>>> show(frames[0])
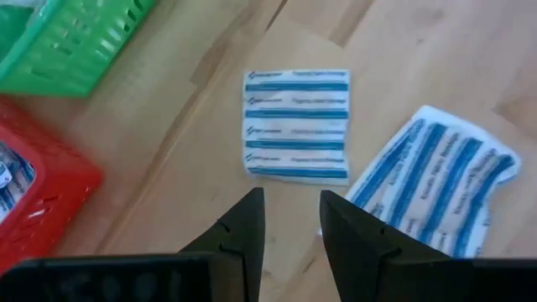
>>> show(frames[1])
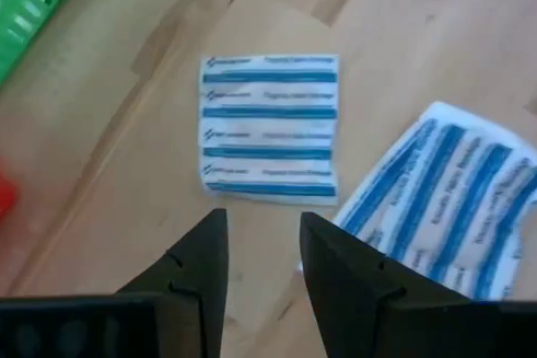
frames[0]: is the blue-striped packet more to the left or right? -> Right
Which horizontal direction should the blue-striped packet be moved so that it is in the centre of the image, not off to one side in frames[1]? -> Left
